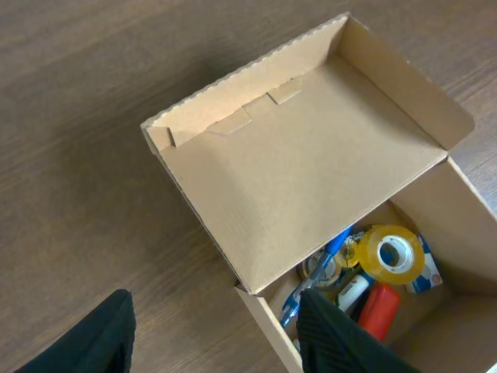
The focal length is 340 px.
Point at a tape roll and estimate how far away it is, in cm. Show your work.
Position in the image: (390, 252)
Edge pixels: (358, 251), (424, 258)
Apparent size = √((424 - 358)² + (258 - 251)²) = 66 px
Physical size ≈ 6.0 cm
Distance = focal length × physical size / apparent size = 340 × 6.0 / 66 = 30.9 cm
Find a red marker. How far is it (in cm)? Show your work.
Position in the image: (377, 316)
Edge pixels: (364, 305), (393, 317)
Apparent size = √((393 - 364)² + (317 - 305)²) = 31 px
Physical size ≈ 2.7 cm
Distance = focal length × physical size / apparent size = 340 × 2.7 / 31 = 29.6 cm
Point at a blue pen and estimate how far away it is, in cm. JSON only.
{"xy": [326, 257], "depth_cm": 31.2}
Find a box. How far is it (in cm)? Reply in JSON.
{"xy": [300, 149], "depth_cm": 27.1}
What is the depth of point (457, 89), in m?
0.397
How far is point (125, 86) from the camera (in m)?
0.361
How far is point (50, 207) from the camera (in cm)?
32.6
